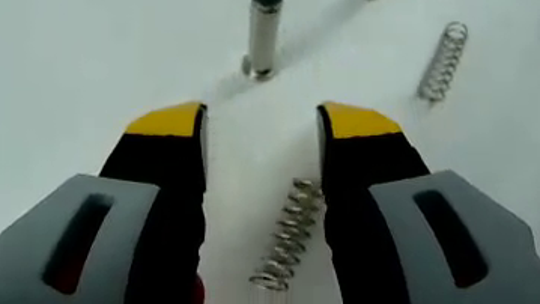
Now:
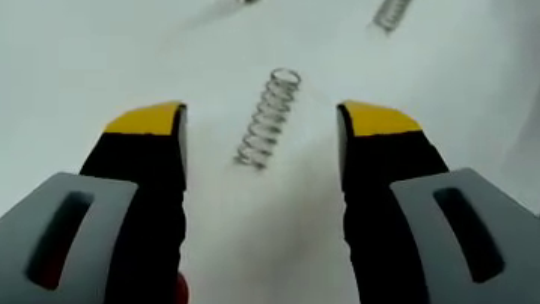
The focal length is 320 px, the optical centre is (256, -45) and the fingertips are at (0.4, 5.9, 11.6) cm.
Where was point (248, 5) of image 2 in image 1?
[262, 82]
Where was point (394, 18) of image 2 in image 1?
[441, 86]
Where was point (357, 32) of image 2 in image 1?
[398, 104]
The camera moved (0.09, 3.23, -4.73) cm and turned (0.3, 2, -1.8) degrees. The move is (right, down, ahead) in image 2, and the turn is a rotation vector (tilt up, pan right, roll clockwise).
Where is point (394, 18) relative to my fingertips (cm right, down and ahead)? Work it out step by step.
In image 1: (441, 86)
Lens distortion: too large to triangulate
Depth ≈ 18.5 cm
Right of the camera ≈ 8.7 cm
Down from the camera ≈ 4.0 cm
Offset = (right, down, depth) - fingertips = (8.7, 4.0, 18.5) - (0.4, 5.9, 11.6) = (8.3, -1.9, 6.9) cm
Between the fingers? no
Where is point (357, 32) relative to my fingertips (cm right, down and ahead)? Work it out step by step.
In image 1: (398, 104)
Lens distortion: too large to triangulate
Depth ≈ 18.4 cm
Right of the camera ≈ 6.1 cm
Down from the camera ≈ 4.7 cm
Offset = (right, down, depth) - fingertips = (6.1, 4.7, 18.4) - (0.4, 5.9, 11.6) = (5.7, -1.2, 6.8) cm
Between the fingers? no
